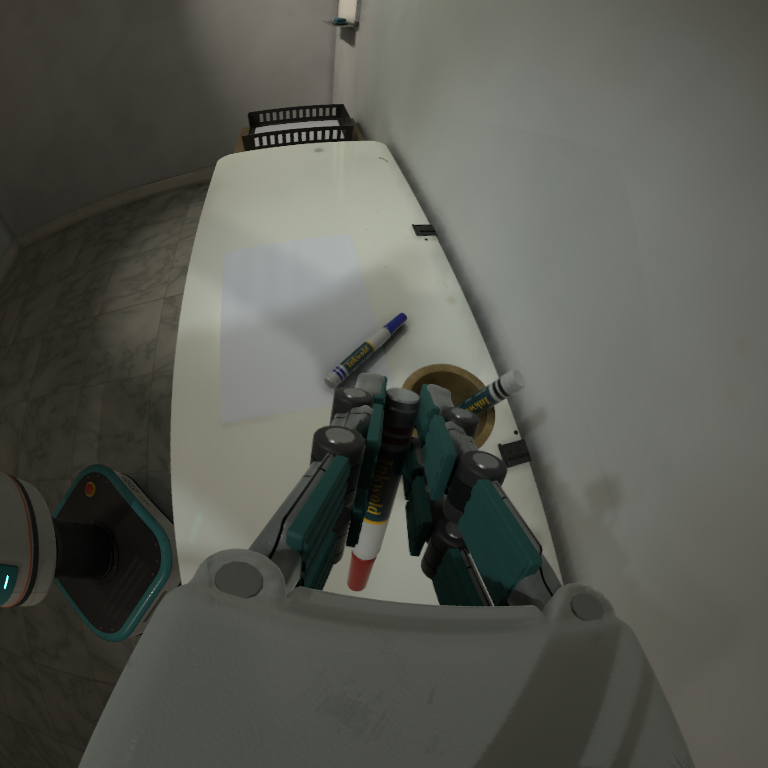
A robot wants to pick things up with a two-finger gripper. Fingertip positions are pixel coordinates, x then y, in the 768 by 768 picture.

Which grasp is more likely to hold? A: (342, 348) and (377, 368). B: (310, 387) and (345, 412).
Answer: A

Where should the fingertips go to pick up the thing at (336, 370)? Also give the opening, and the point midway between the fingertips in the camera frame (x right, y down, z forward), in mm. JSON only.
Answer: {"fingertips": [[357, 341], [379, 359]], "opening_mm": 38, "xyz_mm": [-20, -42, 424]}

